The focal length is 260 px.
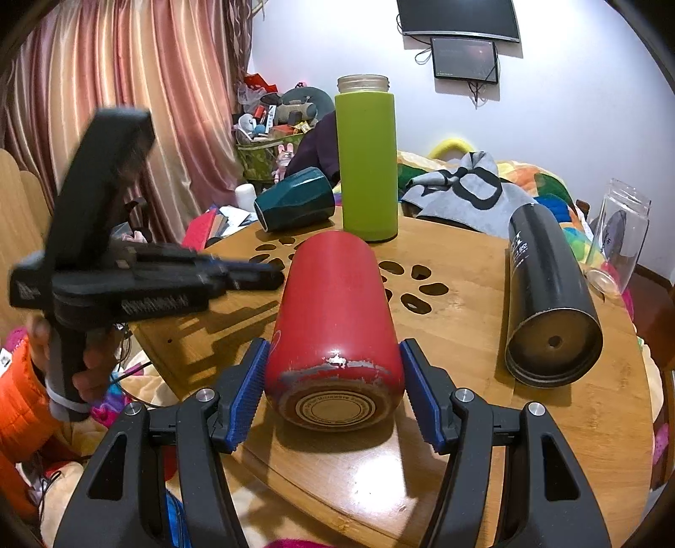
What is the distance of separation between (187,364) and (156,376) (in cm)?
27.0

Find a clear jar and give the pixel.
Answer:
(620, 236)

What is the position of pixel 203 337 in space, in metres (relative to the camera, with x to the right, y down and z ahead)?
(-0.100, 0.045, 0.182)

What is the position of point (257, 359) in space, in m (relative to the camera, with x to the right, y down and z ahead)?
(-0.030, 0.032, 0.099)

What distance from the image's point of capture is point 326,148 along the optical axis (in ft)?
2.988

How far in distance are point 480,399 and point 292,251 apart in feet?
0.806

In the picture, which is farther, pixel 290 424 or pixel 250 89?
pixel 250 89

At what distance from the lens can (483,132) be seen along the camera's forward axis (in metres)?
1.243

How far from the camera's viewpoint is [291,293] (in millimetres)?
127

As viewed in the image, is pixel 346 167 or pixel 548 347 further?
pixel 346 167

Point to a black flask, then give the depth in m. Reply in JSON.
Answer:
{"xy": [549, 287], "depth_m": 0.109}

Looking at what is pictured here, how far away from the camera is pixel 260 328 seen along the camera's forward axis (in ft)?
0.616

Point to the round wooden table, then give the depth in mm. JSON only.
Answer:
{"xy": [473, 321], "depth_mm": 170}

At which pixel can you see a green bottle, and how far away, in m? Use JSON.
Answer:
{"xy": [367, 160], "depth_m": 0.239}

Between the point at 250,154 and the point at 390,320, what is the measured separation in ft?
6.520

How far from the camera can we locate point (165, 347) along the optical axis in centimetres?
17.5

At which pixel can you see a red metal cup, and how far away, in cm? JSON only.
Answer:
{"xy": [333, 321], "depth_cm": 10.1}

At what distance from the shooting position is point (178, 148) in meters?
1.378

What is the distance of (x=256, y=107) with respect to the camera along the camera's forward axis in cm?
172.0

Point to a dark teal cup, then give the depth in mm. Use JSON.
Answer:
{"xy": [295, 202], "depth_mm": 303}

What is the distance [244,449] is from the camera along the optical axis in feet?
0.360

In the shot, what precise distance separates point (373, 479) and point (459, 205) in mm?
444

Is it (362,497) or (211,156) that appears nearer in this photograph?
(362,497)
